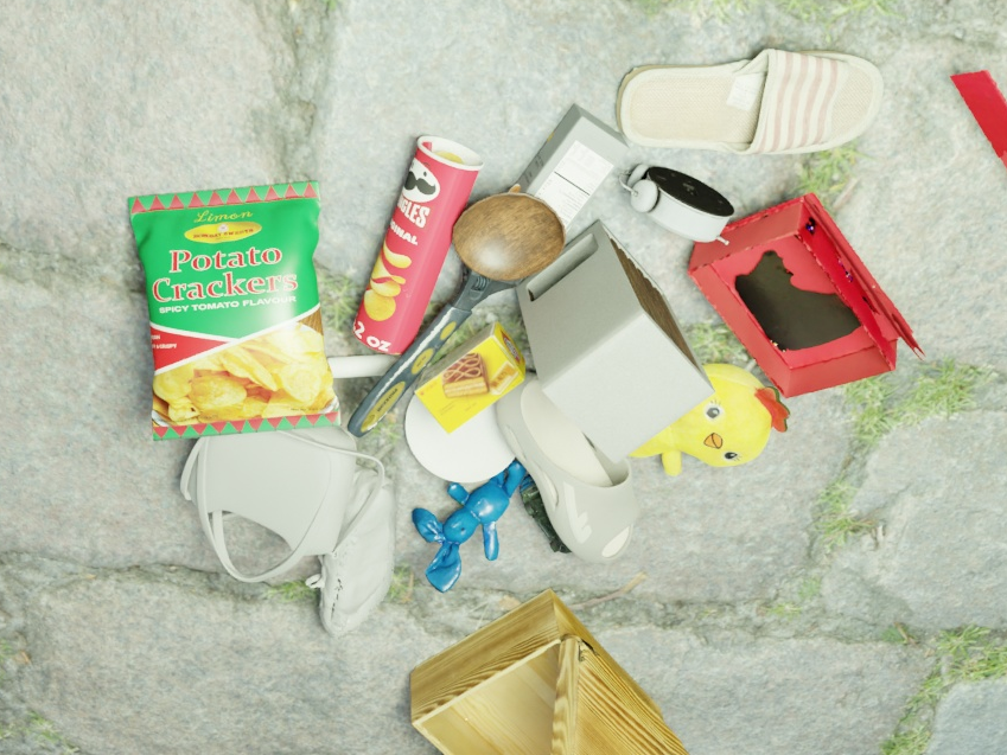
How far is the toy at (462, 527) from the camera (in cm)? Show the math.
Edge pixels: (421, 536), (524, 468)
Actual span ≈ 14.5 cm
Span in pixels = √((524 - 421)² + (536 - 468)²) = 123 px
Focal length ≈ 1090 px
Depth = focal length × actual span / span in pixels = 1090 × 14.5 / 123 = 128.5 cm
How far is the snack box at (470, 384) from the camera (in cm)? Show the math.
Edge pixels: (428, 410), (516, 345)
Actual span ≈ 11.8 cm
Span in pixels = √((516 - 428)² + (410 - 345)²) = 109 px
Depth = focal length × actual span / span in pixels = 1090 × 11.8 / 109 = 118.0 cm
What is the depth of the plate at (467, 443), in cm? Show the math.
Edge pixels: (407, 445), (508, 445)
Actual span ≈ 11.5 cm
Span in pixels = 508 - 407 = 101 px
Depth = focal length × actual span / span in pixels = 1090 × 11.5 / 101 = 124.1 cm
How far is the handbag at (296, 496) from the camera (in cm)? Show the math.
Edge pixels: (178, 484), (386, 484)
Actual span ≈ 23.1 cm
Span in pixels = 386 - 178 = 208 px
Depth = focal length × actual span / span in pixels = 1090 × 23.1 / 208 = 121.1 cm
